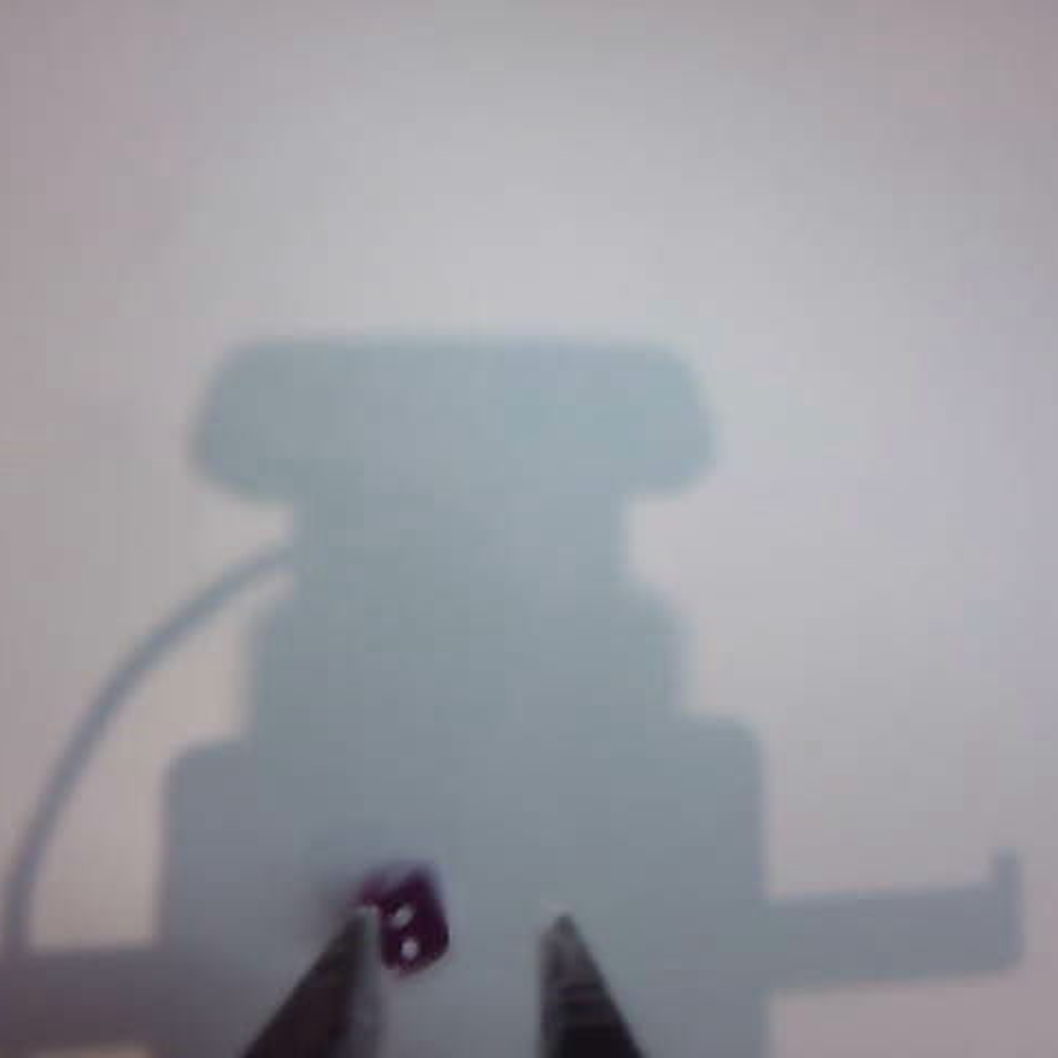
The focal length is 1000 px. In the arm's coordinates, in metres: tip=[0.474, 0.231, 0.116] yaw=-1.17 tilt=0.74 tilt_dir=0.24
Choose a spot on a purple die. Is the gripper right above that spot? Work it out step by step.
Purple die: at (408, 924)
Going straight down, the gripper lands at: (438, 826)
Gap right in the picture ≈ -0.004 m
Gap up in the picture ≈ -0.012 m
Picture right, in the arm's axes = (cos(yaw), sin(yaw)) = (cos(-1.17), sin(-1.17)) = (0.390, -0.921)
Picture up, in the arm's axes = (-sin(yaw), cos(yaw)) = (0.921, 0.390)
Move = gap right · picture right + gap up · picture up = -0.004 · (0.390, -0.921) + (-0.012) · (0.921, 0.390) = (-0.013, -0.001) m
New position = tip + move = (0.474, 0.231) + (-0.013, -0.001) = (0.461, 0.230) m
Distance to move = √((-0.013)² + (-0.001)²) = 0.013 m
Lined up (within 0.02 m)? 0.013 < 0.02, so yes
